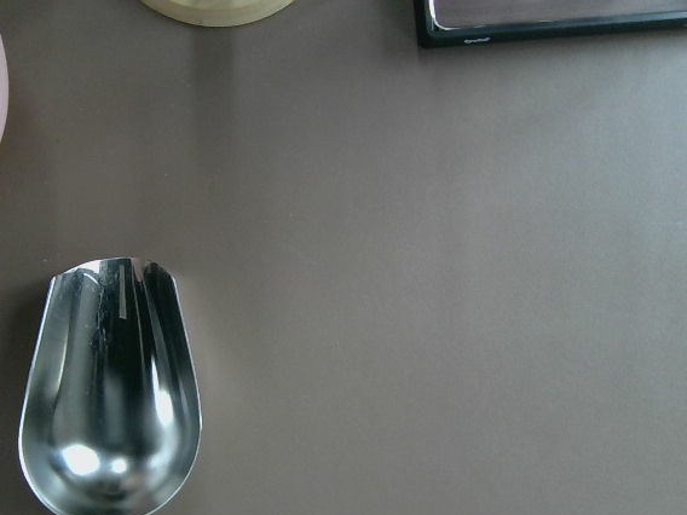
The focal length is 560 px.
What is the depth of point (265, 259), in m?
0.345
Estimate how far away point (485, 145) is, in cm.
35.3
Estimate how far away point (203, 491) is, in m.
0.345
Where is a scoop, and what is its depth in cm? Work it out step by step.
Position in the image: (113, 399)
Edge pixels: (23, 402), (199, 433)
Size in the image = sqrt((199 - 23)**2 + (433 - 402)**2) = 179 px
True size ~ 9.7 cm
Distance from the camera = focal length * true size / size in the image = 560 * 9.7 / 179 = 30.3 cm
